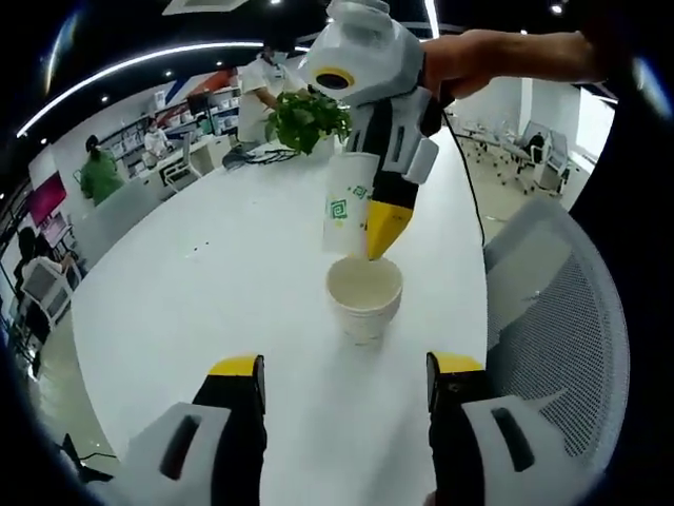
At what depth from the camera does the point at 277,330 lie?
293mm

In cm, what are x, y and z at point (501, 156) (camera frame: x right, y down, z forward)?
(318.1, -193.7, 330.6)

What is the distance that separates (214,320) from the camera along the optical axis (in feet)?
1.003

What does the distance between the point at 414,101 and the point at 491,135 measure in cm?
471.5

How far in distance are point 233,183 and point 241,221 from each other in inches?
13.71

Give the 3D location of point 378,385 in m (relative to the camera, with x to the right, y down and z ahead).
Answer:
(0.042, 0.155, 0.227)

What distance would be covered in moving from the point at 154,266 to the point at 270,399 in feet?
1.544

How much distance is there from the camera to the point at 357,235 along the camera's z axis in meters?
0.177

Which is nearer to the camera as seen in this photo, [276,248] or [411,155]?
[411,155]

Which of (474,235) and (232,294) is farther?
(474,235)

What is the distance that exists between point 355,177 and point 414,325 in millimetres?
215

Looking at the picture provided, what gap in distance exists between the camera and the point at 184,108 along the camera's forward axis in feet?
10.678

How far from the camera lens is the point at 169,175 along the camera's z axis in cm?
181.0

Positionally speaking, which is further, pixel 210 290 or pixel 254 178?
pixel 254 178

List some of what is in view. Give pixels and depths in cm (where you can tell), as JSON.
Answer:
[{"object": "white table", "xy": [211, 295], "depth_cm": 34.6}, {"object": "green logo", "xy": [339, 210], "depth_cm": 18.1}, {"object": "potted green plant", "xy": [305, 116], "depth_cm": 65.3}, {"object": "white paper cup", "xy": [363, 298], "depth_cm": 22.6}, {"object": "grey mesh chair", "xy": [558, 316]}]

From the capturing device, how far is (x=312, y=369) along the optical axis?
0.815 ft

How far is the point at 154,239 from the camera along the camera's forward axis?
0.522 m

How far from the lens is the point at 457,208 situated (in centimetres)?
51.2
